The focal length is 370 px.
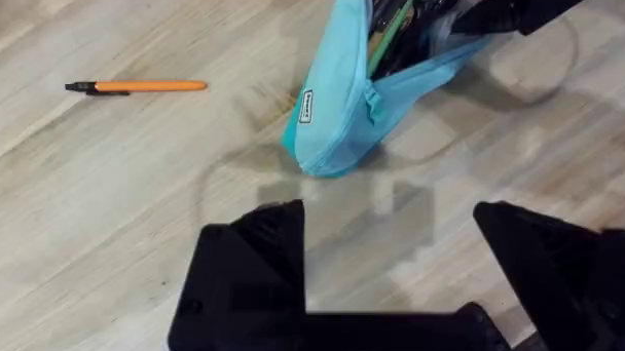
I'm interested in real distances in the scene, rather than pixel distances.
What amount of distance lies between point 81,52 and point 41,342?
314 millimetres

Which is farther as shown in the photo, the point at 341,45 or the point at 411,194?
the point at 411,194

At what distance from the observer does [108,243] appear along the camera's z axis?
397 mm

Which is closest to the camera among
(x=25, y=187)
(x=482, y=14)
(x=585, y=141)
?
(x=482, y=14)

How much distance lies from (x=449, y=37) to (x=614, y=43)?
0.211 m

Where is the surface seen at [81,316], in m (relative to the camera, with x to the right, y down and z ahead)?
(-0.248, 0.152, 0.395)

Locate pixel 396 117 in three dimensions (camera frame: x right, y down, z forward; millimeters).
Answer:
(80, -56, 362)

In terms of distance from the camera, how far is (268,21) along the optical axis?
0.407 m

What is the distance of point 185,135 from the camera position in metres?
0.402

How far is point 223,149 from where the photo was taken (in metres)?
0.404

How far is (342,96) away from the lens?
1.075 feet

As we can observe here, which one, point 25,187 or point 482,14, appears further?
point 25,187

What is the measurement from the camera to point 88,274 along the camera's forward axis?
39.6cm

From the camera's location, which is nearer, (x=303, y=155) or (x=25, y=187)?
(x=303, y=155)

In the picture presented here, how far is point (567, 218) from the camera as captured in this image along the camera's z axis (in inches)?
16.57

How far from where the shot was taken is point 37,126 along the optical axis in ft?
1.296

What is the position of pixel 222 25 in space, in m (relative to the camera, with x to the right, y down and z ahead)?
(-0.097, -0.162, 0.405)

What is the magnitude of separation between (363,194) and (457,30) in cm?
18.6

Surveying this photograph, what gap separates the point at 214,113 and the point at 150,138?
0.240 ft

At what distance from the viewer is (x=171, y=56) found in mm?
402

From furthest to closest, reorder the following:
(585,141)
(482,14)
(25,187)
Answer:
(585,141), (25,187), (482,14)

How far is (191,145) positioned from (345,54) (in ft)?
0.620

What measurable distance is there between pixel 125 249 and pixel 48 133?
0.149 meters
